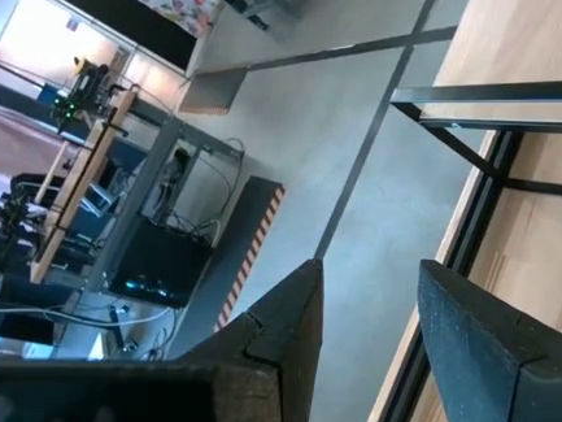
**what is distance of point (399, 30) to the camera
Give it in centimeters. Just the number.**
216.6

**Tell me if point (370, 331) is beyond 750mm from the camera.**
yes

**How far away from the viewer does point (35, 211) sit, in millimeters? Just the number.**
3199

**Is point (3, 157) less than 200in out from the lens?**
yes

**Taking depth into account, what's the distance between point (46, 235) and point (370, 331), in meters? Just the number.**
2.207

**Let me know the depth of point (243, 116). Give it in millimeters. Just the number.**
3439

